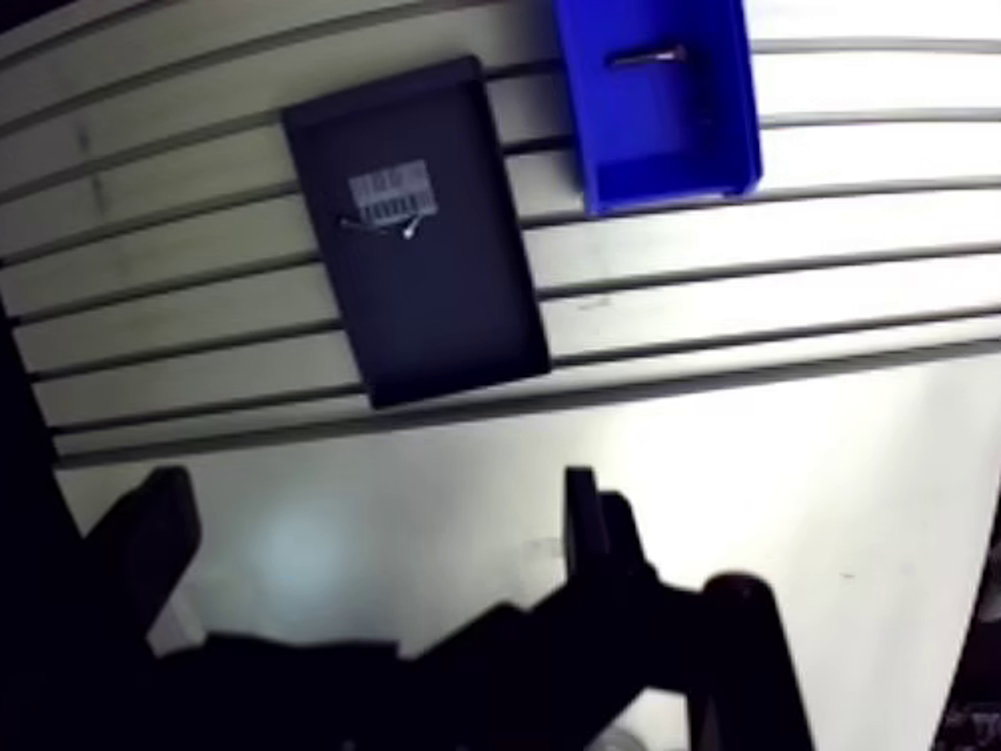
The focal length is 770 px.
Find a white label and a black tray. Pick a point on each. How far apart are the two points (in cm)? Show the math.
White label: at (390, 190), depth ~ 47.6 cm
Black tray: at (396, 146), depth ~ 46.5 cm
Difference in the image plane ~ 2.7 cm
Depth difference = 47.6 - 46.5 = 1.1 cm
Total distance = sqrt(difference in the image plane**2 + depth difference**2) = sqrt(2.7**2 + 1.1**2) = 2.9 cm
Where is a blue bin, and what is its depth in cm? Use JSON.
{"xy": [666, 112], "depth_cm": 45.6}
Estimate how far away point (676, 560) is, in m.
0.583
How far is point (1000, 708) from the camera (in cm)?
193.3
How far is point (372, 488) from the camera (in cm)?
56.4
